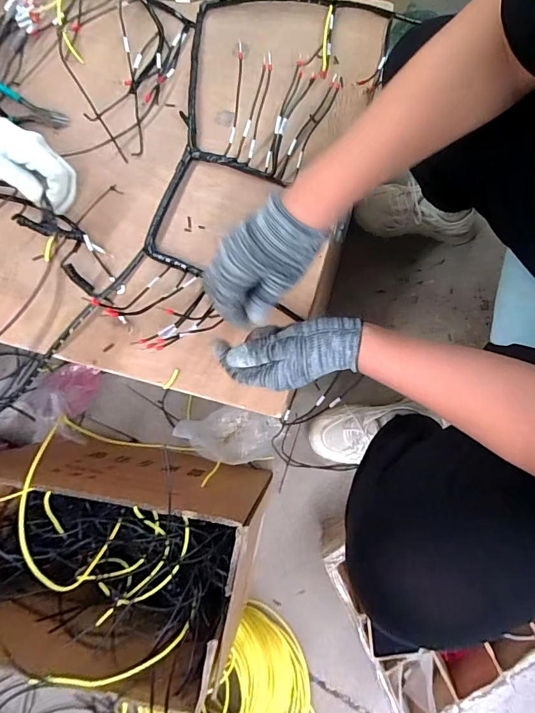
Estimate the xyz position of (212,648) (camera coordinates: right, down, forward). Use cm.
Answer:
(-4.8, 32.9, 59.7)

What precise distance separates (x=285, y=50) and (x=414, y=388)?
499 mm

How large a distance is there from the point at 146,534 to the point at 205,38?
28.27 inches

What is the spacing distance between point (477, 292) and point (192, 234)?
1.800 ft

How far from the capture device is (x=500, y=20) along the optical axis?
243 mm

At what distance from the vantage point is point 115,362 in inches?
22.08

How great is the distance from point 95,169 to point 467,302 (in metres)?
0.659

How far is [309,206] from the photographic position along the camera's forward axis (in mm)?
323

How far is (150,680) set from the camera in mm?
631

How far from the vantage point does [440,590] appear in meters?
0.328

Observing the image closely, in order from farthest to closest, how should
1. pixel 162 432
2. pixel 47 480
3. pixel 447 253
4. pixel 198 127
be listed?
pixel 162 432, pixel 447 253, pixel 47 480, pixel 198 127

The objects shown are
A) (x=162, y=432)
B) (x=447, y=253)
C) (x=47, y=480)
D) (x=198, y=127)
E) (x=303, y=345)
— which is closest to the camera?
(x=303, y=345)

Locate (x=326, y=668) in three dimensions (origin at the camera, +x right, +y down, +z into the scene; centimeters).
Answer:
(12.1, 50.2, 81.4)

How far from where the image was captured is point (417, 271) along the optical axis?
0.770 metres

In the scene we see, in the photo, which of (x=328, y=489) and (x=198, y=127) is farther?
(x=328, y=489)

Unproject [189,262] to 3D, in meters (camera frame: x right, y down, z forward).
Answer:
(-0.092, -0.130, 0.545)

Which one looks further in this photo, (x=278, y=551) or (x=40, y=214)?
(x=278, y=551)

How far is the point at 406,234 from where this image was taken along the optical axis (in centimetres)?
75.6

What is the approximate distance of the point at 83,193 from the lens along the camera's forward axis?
0.556 m

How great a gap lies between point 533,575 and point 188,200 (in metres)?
0.525

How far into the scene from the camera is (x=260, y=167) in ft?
1.711

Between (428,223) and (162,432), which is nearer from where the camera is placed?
(428,223)

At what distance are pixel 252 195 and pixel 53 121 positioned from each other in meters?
0.291
